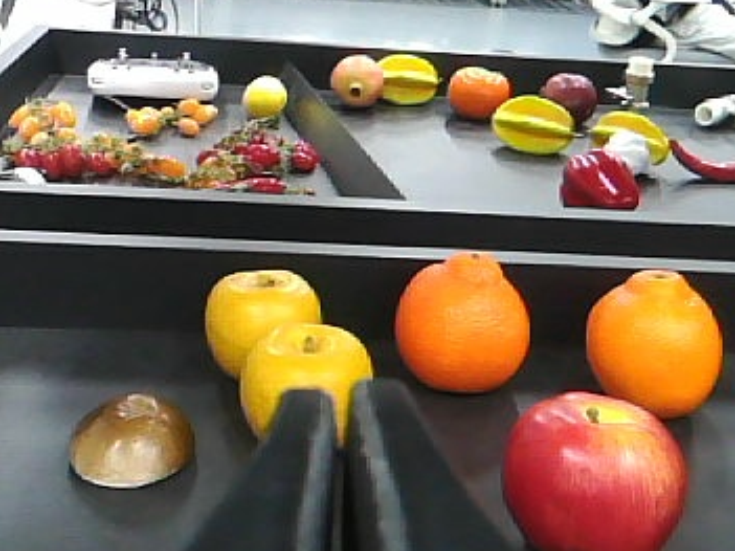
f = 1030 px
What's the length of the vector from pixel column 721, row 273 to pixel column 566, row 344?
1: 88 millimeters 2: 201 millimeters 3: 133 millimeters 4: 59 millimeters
3
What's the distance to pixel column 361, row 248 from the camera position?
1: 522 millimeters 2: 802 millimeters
2
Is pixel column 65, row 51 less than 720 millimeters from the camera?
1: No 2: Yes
1
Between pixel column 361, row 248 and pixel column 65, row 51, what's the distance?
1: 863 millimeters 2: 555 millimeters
1
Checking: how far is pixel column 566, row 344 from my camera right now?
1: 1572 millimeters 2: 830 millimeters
2
